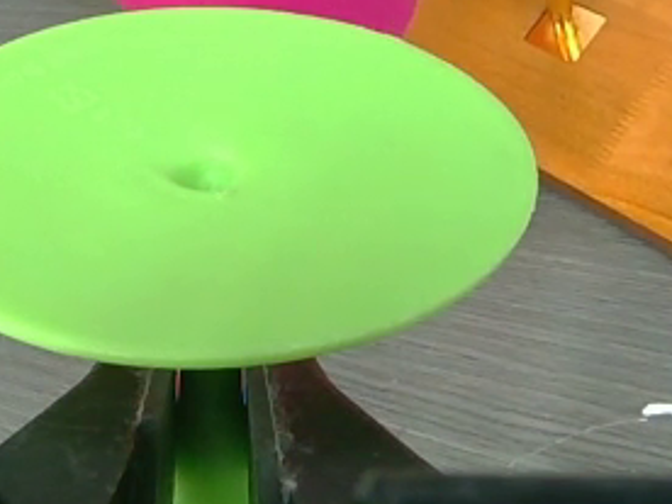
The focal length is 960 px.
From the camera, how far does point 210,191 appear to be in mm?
114

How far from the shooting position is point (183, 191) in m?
0.108

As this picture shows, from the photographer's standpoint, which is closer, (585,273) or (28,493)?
(28,493)

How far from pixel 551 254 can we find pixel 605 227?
2.4cm

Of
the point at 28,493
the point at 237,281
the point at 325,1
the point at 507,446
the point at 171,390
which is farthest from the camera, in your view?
the point at 507,446

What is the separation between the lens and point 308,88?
0.125 metres

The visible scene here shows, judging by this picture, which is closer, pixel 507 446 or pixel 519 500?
pixel 519 500

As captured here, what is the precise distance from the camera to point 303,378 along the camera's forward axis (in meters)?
0.109

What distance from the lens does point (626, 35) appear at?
0.417 meters

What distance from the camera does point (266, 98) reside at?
0.124m

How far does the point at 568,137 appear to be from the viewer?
41.1cm

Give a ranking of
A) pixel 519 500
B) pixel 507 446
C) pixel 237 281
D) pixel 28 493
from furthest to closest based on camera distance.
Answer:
1. pixel 507 446
2. pixel 237 281
3. pixel 28 493
4. pixel 519 500

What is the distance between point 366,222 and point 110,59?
4.8 centimetres

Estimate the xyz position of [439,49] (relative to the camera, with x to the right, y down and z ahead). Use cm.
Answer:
(4.7, -9.3, 44.5)

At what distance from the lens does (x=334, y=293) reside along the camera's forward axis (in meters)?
0.092

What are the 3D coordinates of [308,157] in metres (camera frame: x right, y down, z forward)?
(-0.004, -0.011, 0.114)

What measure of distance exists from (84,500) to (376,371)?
0.352m

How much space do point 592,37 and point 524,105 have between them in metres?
0.041

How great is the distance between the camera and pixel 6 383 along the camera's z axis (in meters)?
0.477

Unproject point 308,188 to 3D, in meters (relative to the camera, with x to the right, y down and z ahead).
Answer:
(-0.003, -0.007, 0.109)

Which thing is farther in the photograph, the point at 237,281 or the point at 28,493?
the point at 237,281

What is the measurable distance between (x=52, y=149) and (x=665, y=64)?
34.9 centimetres
